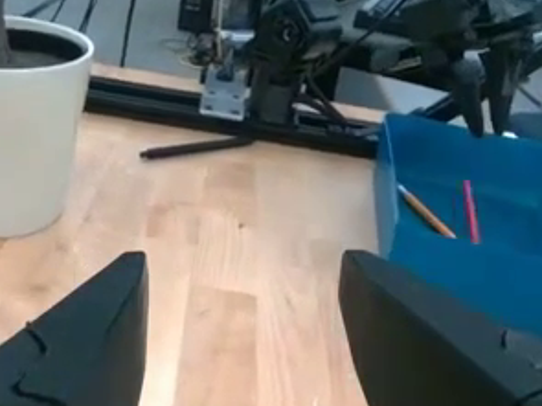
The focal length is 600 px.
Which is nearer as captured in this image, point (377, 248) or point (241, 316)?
point (241, 316)

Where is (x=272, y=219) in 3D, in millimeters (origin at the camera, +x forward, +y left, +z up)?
(533, 0, -14)

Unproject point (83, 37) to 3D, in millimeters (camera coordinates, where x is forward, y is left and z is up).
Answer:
(431, 142, 125)

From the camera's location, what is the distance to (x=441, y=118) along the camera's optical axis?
682mm

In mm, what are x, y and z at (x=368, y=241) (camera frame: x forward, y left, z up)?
(535, -82, -33)

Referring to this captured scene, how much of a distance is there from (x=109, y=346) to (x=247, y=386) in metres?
0.298

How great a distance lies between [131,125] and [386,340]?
0.592 metres

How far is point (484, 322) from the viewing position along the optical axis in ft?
0.267

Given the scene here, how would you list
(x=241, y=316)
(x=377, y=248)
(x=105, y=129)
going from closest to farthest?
(x=241, y=316) → (x=377, y=248) → (x=105, y=129)

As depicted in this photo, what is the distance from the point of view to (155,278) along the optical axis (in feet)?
1.400

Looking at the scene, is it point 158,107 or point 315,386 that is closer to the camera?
point 315,386

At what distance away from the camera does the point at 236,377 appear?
0.361 meters

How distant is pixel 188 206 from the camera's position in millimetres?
522

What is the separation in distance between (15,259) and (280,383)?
203 mm

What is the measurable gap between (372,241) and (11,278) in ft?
0.988

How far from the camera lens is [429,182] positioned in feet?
2.168

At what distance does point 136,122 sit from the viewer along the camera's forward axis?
660mm

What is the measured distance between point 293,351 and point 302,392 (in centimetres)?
3.3

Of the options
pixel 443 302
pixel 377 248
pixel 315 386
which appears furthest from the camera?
pixel 377 248

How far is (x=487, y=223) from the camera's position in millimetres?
611

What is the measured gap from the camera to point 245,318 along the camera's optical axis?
41.0 cm

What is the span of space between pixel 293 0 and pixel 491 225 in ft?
0.978

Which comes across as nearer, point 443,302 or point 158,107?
point 443,302
